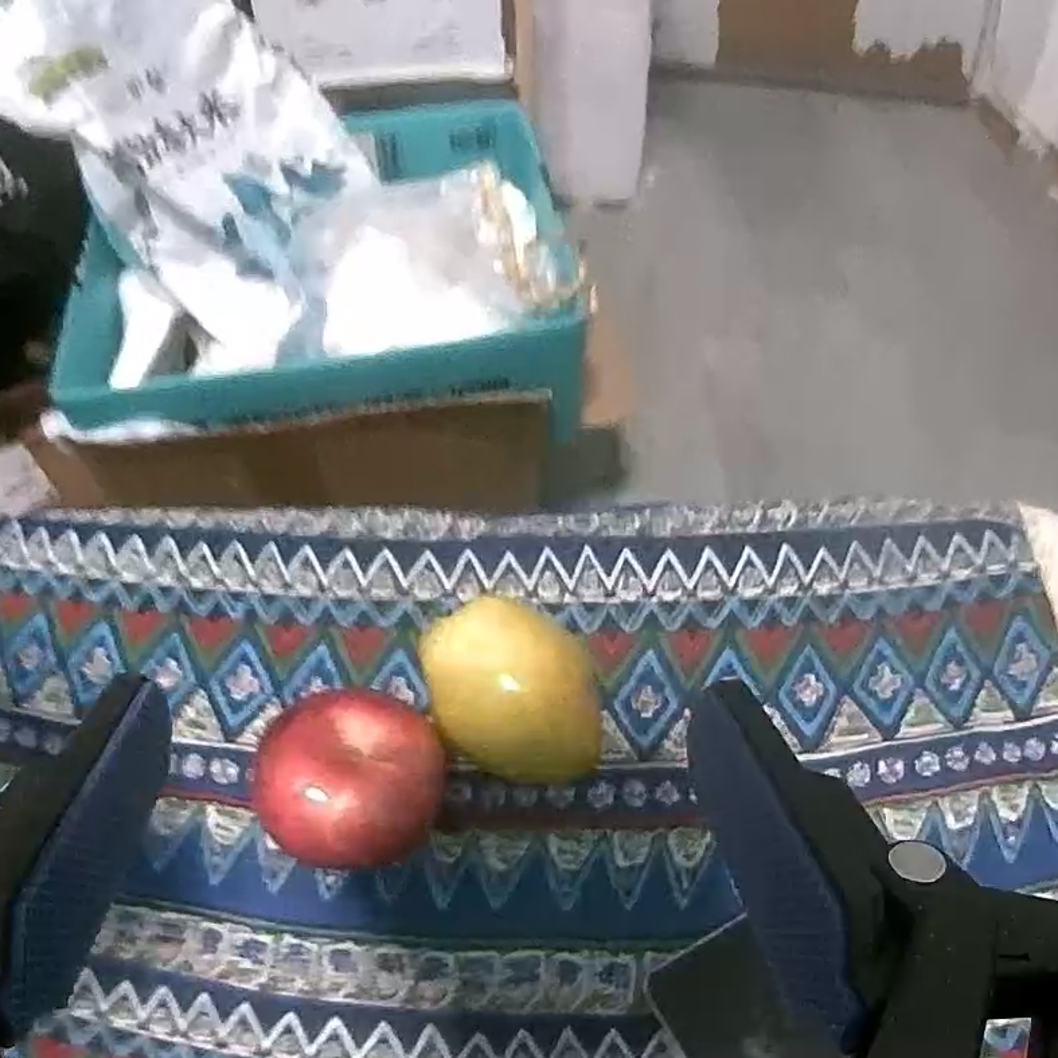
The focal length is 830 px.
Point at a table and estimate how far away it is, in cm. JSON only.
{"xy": [933, 686], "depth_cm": 31.2}
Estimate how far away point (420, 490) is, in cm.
60.6
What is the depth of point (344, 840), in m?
0.273
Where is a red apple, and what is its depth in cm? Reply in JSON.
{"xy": [348, 776], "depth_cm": 27.7}
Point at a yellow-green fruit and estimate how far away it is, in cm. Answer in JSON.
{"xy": [512, 688], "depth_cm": 29.6}
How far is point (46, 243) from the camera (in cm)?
61.5
